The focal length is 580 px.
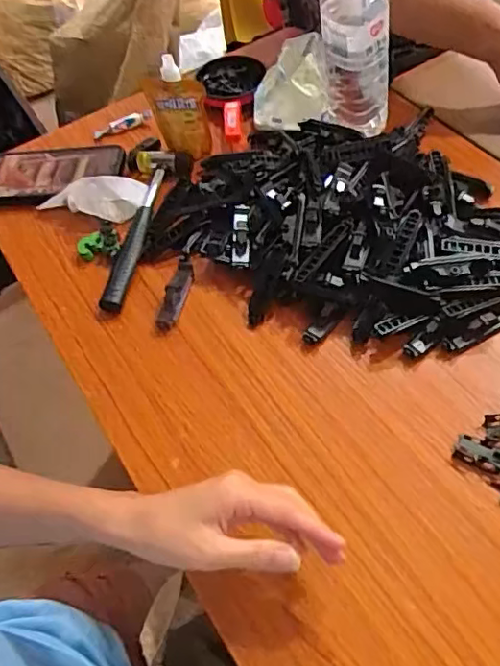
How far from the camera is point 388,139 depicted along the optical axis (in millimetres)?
594

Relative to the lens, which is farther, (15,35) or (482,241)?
(15,35)

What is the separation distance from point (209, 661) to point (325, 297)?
0.343 m

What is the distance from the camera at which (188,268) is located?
596 mm

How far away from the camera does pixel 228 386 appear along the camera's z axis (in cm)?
51.7

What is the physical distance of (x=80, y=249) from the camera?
629 mm

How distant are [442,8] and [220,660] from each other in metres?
0.685

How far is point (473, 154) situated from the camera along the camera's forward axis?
63.2cm

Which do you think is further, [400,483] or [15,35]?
[15,35]

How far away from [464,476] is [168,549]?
228 millimetres

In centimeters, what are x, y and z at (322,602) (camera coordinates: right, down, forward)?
(5.2, 18.6, 40.4)

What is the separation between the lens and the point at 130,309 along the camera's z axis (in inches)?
23.13

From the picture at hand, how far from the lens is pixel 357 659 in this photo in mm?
382

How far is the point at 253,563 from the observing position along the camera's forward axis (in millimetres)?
351

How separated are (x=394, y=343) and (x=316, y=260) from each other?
10.4 cm

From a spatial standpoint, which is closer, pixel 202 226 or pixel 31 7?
pixel 202 226

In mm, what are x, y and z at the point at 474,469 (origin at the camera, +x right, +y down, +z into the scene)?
(176, 107, 435)

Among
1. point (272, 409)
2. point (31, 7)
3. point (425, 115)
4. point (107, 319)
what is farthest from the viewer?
point (31, 7)

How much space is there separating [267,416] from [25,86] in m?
1.914

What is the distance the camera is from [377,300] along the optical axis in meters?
0.524

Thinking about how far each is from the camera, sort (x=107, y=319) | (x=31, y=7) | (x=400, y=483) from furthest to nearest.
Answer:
(x=31, y=7)
(x=107, y=319)
(x=400, y=483)

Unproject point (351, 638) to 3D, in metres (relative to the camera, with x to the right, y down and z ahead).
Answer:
(0.070, 0.205, 0.389)

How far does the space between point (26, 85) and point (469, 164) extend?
181.1cm
